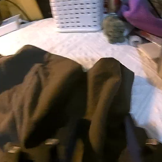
How far away from the viewer does the white basket near 76,4 sit? (in m) Format: JSON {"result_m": 0.206}
i need the depth for the spot at 13,44
(in m) Format: JSON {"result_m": 0.260}
Let me know the depth of the spot at 29,28. (in m) Format: JSON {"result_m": 0.301}
Tell me how much more distant the spot at 81,57 is than the spot at 158,78. (in m) Format: JSON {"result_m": 0.046}
